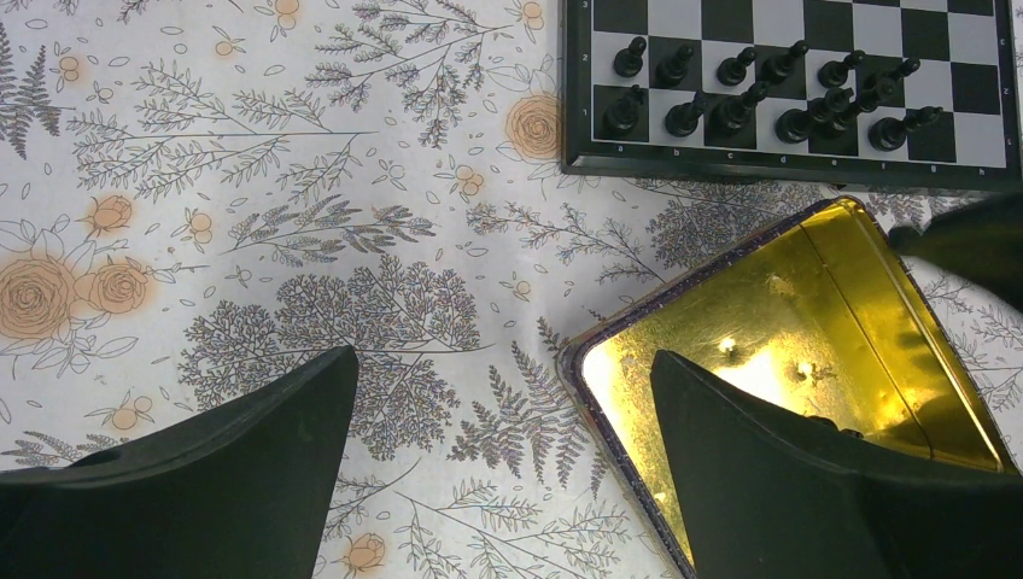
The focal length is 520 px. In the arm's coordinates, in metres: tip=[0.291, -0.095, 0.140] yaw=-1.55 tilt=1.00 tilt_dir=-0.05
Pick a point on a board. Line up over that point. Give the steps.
Board: pixel (953, 33)
Spot straight below the gripper: (482, 358)
Gap right in the picture ~ 0.283 m
Gap up in the picture ~ 0.198 m
Picture right, in the arm's axes = (cos(yaw), sin(yaw)) = (cos(-1.55), sin(-1.55)) = (0.021, -1.000)
Picture up, in the arm's axes = (-sin(yaw), cos(yaw)) = (1.000, 0.021)
Move = gap right * picture right + gap up * picture up = 0.283 * (0.021, -1.000) + 0.198 * (1.000, 0.021) = (0.204, -0.279) m
Goal = tip + move = (0.291, -0.095) + (0.204, -0.279) = (0.495, -0.374) m
Length of the move = sqrt(0.204**2 + (-0.279)**2) = 0.346 m
Lined up already (within 0.02 m)? 0.346 >= 0.02, so no
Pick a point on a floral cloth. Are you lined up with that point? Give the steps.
Floral cloth: pixel (286, 189)
Spot straight below the gripper: (482, 358)
Gap right in the picture ~ -0.107 m
Gap up in the picture ~ 0.089 m
Picture right, in the arm's axes = (cos(yaw), sin(yaw)) = (cos(-1.55), sin(-1.55)) = (0.021, -1.000)
Picture up, in the arm's axes = (-sin(yaw), cos(yaw)) = (1.000, 0.021)
Move = gap right * picture right + gap up * picture up = -0.107 * (0.021, -1.000) + 0.089 * (1.000, 0.021) = (0.087, 0.109) m
Goal = tip + move = (0.291, -0.095) + (0.087, 0.109) = (0.378, 0.014) m
Length of the move = sqrt(0.087**2 + 0.109**2) = 0.139 m
Lined up (within 0.02 m)? 0.139 >= 0.02, so no
